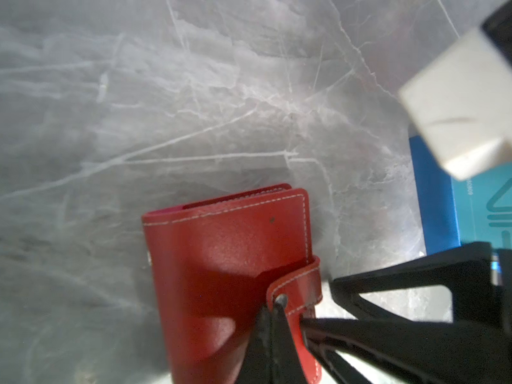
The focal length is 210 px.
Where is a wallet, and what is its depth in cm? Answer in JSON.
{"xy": [230, 250], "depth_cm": 8.8}
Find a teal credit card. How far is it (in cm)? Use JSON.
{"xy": [505, 203], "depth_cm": 15.3}
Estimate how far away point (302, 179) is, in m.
0.127
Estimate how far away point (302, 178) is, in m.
0.127
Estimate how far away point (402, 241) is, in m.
0.168
